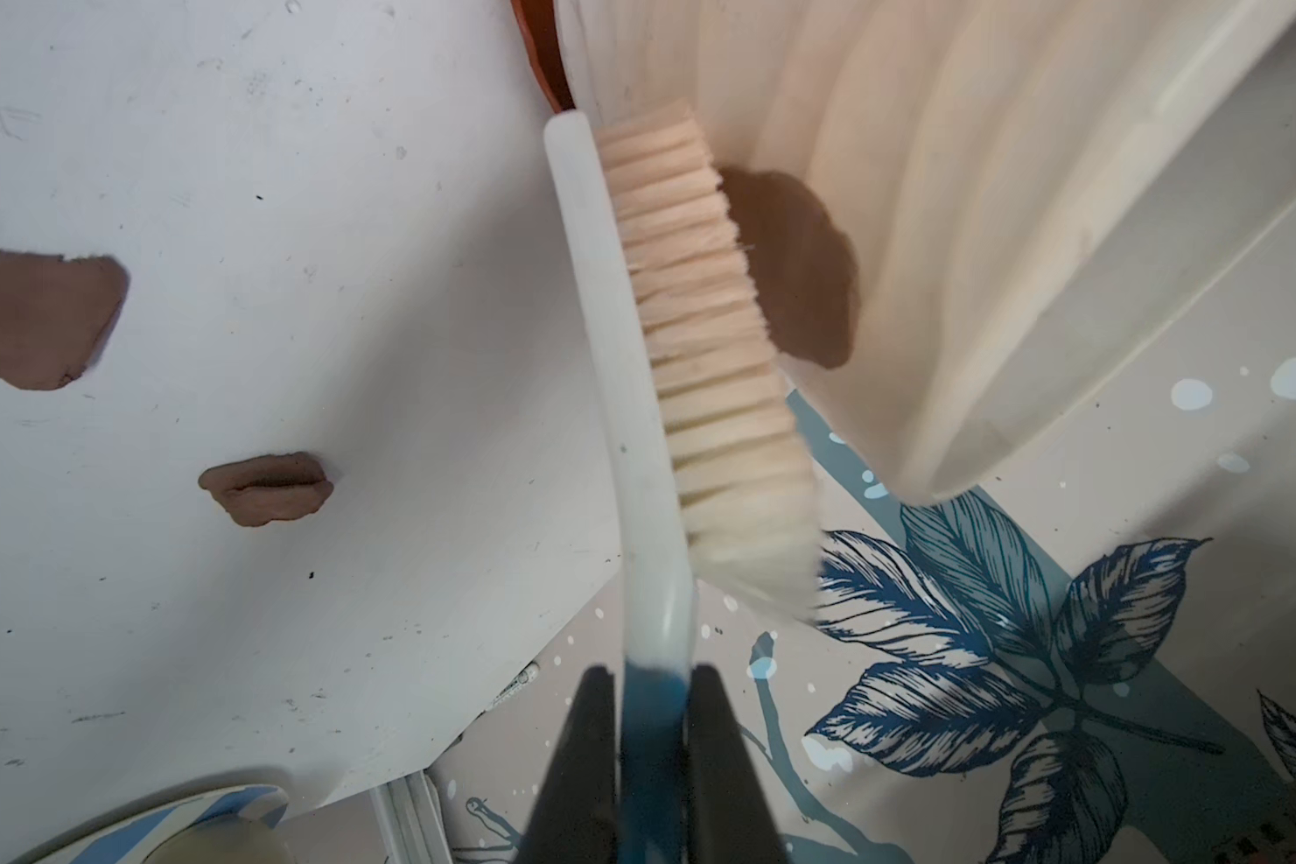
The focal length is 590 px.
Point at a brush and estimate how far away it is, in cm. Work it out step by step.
Position in the image: (711, 466)
Endpoints: (617, 502), (814, 482)
Span in the image = sqrt((814 - 617)^2 + (502 - 482)^2) = 198 px
Actual span ≈ 2.8 cm
Distance from the camera = focal length * actual span / span in the image = 590 * 2.8 / 198 = 8.3 cm
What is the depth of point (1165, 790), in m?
0.407
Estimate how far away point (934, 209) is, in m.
0.086
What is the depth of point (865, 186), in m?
0.096
